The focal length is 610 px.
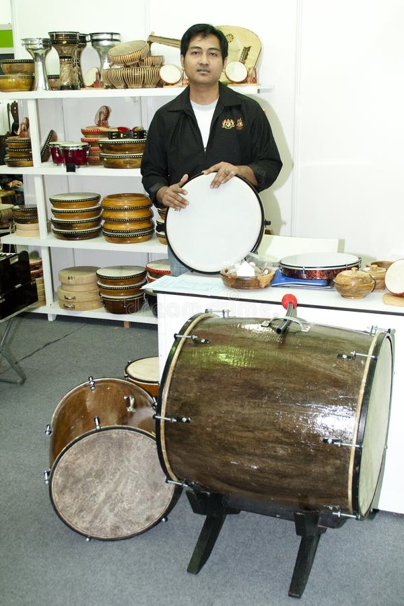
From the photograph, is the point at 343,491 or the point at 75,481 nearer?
the point at 343,491

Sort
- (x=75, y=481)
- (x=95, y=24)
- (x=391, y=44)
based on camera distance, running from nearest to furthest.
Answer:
(x=75, y=481)
(x=391, y=44)
(x=95, y=24)

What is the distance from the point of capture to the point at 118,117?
4.16m

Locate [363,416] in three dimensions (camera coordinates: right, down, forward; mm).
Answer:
(399, 280, 1507)

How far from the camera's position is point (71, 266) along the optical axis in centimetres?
456

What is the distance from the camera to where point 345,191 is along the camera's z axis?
3.70m

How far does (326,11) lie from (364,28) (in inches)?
9.5

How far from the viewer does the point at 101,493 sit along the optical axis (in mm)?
1983

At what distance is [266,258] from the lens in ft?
8.08

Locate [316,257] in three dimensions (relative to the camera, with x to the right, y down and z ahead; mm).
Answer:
(421, -167, 2252)

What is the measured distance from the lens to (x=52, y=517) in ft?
7.24

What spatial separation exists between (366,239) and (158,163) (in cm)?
155

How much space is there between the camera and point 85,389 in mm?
2191

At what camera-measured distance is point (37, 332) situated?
405 cm

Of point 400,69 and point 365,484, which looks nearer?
point 365,484

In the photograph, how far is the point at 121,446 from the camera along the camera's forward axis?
197cm

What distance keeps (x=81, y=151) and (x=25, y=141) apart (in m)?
0.47

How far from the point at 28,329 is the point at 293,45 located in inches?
96.8

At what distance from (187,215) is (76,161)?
5.85 ft

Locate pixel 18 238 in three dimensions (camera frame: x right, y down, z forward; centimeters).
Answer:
(-126, -45, 421)

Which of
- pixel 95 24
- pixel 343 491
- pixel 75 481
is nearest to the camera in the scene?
pixel 343 491

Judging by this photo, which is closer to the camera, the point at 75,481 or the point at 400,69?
the point at 75,481

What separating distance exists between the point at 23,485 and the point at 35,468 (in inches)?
4.8
